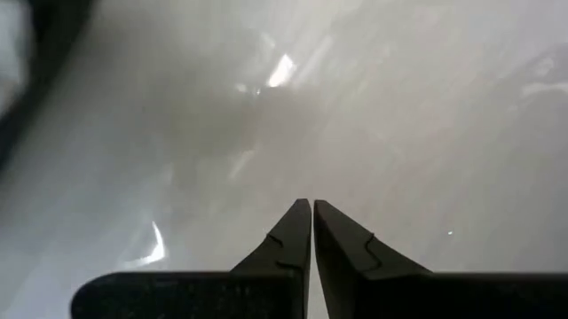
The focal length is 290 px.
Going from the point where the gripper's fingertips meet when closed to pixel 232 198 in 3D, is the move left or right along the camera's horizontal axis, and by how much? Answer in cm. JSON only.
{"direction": "left", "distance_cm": 4.1}

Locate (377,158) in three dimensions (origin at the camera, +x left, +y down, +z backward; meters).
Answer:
(-0.058, -0.003, -0.183)

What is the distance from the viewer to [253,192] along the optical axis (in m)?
0.165

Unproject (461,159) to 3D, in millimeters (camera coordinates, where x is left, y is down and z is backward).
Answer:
(-125, -2, -204)

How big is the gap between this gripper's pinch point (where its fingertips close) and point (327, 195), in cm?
7.3

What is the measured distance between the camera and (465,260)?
0.243 metres

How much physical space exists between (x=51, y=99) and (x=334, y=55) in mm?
135

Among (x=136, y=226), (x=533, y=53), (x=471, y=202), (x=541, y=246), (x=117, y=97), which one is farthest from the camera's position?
(x=541, y=246)

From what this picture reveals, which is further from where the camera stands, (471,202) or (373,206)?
(471,202)

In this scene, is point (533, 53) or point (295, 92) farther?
point (533, 53)

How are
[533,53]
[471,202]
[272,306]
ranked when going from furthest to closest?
[471,202]
[533,53]
[272,306]

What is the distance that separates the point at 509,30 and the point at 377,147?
113mm

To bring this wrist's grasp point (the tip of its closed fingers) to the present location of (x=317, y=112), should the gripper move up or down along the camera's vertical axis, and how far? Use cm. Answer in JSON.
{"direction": "up", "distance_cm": 4.7}

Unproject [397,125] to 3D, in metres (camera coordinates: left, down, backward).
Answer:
(-0.069, -0.023, -0.179)

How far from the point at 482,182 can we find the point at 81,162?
0.262m

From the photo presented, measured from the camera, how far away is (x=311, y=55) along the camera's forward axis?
0.493 feet

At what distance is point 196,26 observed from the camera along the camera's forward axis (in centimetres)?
13.1

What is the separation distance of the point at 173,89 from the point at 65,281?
4.61 inches

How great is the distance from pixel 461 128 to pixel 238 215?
0.160m

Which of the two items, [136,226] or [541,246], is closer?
[136,226]

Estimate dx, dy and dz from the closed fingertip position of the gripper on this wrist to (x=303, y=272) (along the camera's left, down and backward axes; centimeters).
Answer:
(0.7, 0.3, 5.1)

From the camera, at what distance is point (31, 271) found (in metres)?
0.143

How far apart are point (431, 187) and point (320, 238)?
150 millimetres

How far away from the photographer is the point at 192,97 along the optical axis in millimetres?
140

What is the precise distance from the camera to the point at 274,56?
0.476ft

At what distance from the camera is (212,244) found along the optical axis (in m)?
0.168

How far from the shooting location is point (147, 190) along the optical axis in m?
0.148
